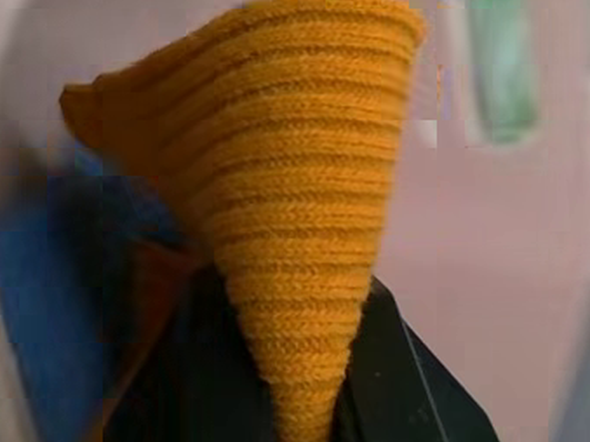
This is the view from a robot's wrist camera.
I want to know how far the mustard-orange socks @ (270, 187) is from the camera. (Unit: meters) Roughly 0.061 m.
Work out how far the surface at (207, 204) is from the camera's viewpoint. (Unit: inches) That's 2.6 in.
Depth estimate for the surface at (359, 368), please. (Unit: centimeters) It's 6.5 cm away.
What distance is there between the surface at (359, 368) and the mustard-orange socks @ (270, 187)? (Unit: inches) They're about 0.7 in apart.
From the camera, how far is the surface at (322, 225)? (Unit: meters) It's about 0.061 m away.
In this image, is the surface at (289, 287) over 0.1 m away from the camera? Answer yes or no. No.
